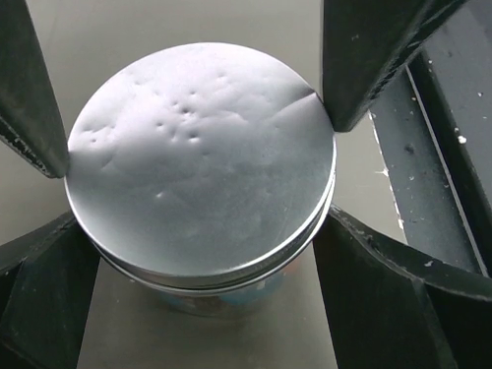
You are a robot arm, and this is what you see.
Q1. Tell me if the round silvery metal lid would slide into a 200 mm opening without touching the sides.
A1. yes

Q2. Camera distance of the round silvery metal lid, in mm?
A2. 111 mm

